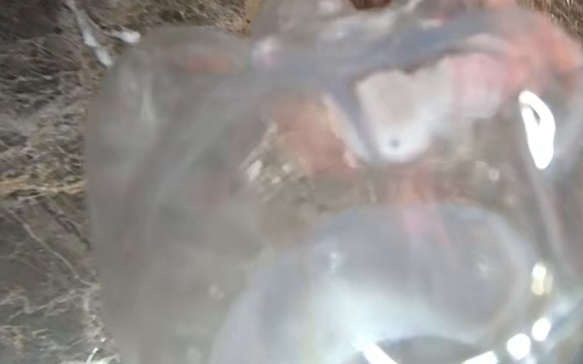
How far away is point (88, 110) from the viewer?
231mm

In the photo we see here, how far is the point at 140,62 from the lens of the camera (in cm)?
23.1

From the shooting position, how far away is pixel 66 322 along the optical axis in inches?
9.24

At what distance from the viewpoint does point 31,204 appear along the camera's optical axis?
226 millimetres

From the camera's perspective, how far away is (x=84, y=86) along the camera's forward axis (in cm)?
23.0

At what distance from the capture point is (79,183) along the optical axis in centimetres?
23.3

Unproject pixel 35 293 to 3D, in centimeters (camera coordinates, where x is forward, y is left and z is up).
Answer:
(22.9, 10.1, -4.1)

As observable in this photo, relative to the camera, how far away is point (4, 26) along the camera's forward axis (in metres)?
0.217

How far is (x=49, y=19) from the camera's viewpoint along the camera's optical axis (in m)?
0.223

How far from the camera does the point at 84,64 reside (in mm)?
230

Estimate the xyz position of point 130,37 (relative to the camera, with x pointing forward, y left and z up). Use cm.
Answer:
(23.7, 7.3, 6.6)
